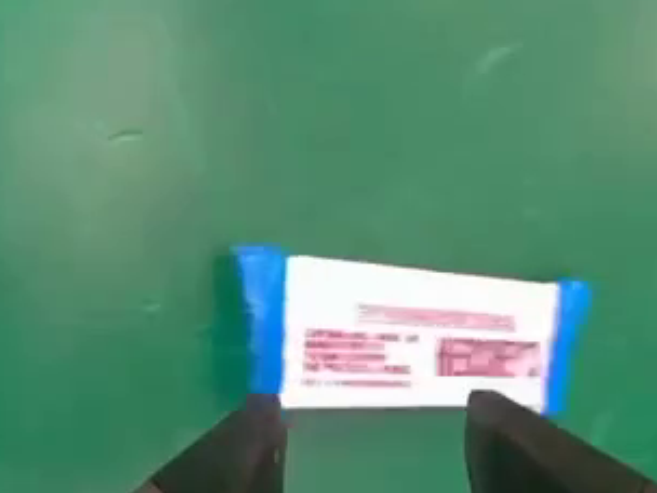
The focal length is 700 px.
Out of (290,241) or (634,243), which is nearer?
(290,241)

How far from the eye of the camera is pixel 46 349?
0.121 metres

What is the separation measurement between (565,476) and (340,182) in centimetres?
8.8

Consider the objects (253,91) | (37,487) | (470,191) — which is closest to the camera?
(37,487)

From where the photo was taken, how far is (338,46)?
0.495 ft

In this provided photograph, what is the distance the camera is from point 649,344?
0.197 m

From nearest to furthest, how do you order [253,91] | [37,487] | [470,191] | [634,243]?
1. [37,487]
2. [253,91]
3. [470,191]
4. [634,243]

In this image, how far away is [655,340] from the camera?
198 millimetres

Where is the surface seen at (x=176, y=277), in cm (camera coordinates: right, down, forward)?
(-2.9, 0.6, 13.2)

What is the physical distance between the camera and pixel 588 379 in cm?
18.5

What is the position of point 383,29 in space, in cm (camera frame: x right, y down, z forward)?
(1.2, -4.7, 15.6)

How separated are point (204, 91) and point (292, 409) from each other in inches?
2.58

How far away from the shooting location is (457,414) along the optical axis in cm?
16.4

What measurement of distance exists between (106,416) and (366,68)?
8.9 cm

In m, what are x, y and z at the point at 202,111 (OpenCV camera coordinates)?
(-0.024, -0.026, 0.136)

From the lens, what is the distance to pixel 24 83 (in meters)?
0.121

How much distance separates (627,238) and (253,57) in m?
0.115

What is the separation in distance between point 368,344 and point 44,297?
6.2 cm

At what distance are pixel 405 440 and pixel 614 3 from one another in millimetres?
128

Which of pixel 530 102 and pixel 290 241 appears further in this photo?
pixel 530 102

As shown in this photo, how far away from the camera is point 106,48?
0.419 ft

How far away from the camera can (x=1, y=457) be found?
0.382 feet

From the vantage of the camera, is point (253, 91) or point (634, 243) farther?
point (634, 243)
